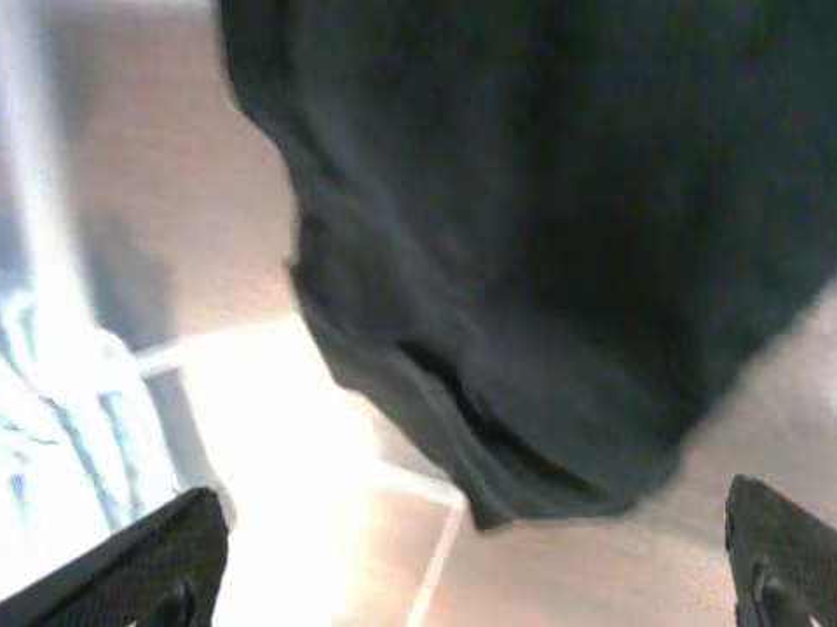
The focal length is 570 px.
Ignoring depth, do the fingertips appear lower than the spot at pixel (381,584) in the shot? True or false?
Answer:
False
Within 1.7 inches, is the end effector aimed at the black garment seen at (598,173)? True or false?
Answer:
False
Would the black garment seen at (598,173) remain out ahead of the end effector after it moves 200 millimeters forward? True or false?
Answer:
False
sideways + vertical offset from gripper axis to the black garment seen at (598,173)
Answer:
Right: 1.7 inches / up: 1.5 inches
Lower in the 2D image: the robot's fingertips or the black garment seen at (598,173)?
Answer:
The robot's fingertips
